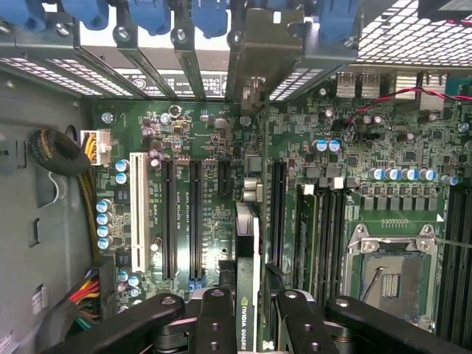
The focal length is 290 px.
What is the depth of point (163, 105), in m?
0.210
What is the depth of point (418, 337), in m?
0.078
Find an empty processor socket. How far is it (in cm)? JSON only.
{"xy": [387, 276], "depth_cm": 23.2}
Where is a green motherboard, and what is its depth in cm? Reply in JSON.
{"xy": [346, 147], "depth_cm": 22.0}
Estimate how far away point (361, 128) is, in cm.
21.9
